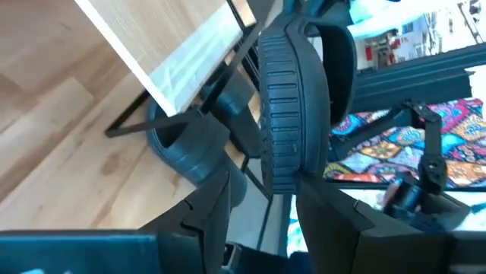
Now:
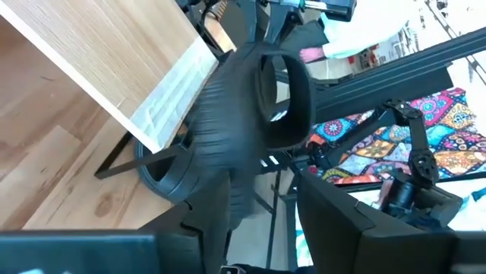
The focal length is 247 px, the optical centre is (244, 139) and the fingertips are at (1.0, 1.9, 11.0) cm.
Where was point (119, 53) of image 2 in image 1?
[144, 4]
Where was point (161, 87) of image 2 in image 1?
[183, 49]
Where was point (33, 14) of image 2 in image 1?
out of view
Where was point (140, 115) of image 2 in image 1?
[159, 73]
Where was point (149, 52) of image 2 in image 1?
[175, 9]
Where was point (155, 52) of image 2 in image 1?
[180, 11]
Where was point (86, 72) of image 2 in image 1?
[110, 21]
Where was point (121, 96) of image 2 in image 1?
[142, 49]
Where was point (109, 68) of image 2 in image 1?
[133, 19]
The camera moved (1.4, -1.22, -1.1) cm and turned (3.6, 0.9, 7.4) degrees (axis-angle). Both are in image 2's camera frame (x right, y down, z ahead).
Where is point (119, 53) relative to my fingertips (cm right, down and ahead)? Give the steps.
In image 1: (144, 4)
Lens distortion: small
Corrected for the turn = (144, 4) rotated by (-3.6, -0.9, -7.4) degrees = (127, 36)
Disparity in y = 36 - 53 = -17 px
Pixels from centre = 36 - 139 = -103 px
Depth = (focal length × move down - pixels from centre × move ahead) / disparity = (247 × (-1.22) - (-103) × (-1.1)) / (-17) = (-301.34 - 113.3) / (-17) = -414.64 / (-17) = 24.4 cm
Right of the camera ≈ -12.5 cm
Down from the camera ≈ -8.5 cm
From the fingertips = (right, down, depth) - fingertips = (-12.5, -8.5, 24.4) - (1.0, 1.9, 11.0) = (-13.5, -10.4, 13.4) cm
Would the fingertips close on that exact spot? no
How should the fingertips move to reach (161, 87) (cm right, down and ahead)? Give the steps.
In image 1: (183, 49)
Lens distortion: small
Corrected for the turn = (183, 49) rotated by (-3.6, -0.9, -7.4) degrees = (170, 74)
Disparity in y = 74 - 87 = -13 px
Pixels from centre = 74 - 139 = -65 px
Depth = (focal length × move down - pixels from centre × move ahead) / disparity = (247 × (-1.22) - (-65) × (-1.1)) / (-13) = (-301.34 - 71.5) / (-13) = -372.84 / (-13) = 28.7 cm
Right of the camera = (x - centre x) × depth / focal length = (161 - 244) × 28.7 / 247 = -9.6 cm
Down from the camera = (y - centre y) × depth / focal length = (87 - 139) × 28.7 / 247 = -6.0 cm
From the fingertips = (right, down, depth) - fingertips = (-9.6, -6.0, 28.7) - (1.0, 1.9, 11.0) = (-10.6, -7.9, 17.7) cm
Would the fingertips close on that exact spot? no
